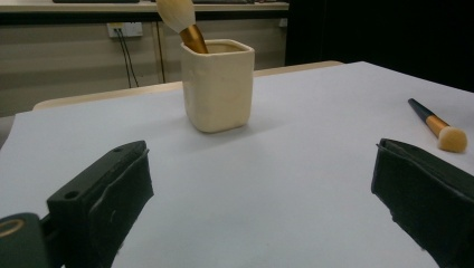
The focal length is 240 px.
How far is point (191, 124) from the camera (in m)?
0.36
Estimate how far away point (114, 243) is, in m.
0.07
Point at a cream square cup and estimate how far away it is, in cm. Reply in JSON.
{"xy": [216, 72], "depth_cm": 28.8}
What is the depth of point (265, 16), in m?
1.30
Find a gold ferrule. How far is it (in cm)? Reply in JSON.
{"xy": [191, 36], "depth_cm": 30.7}
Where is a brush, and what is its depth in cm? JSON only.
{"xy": [452, 136], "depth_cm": 31.5}
